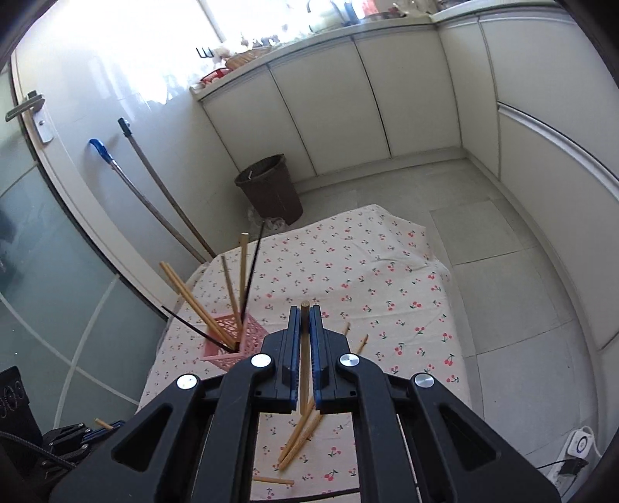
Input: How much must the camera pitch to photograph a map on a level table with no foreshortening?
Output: 51°.
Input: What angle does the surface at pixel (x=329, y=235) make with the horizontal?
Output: 0°.
